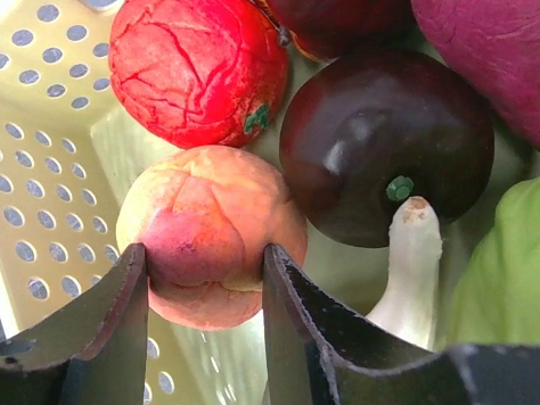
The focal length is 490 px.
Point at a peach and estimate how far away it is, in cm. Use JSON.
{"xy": [207, 209], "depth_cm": 14.1}
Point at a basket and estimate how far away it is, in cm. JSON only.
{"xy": [50, 147], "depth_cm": 22.1}
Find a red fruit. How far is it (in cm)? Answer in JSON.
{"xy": [197, 56], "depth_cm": 16.5}
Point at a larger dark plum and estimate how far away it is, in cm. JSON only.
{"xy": [385, 132], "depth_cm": 13.3}
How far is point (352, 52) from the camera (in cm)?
15.0
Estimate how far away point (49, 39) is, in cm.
20.0
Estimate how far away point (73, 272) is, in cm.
18.9
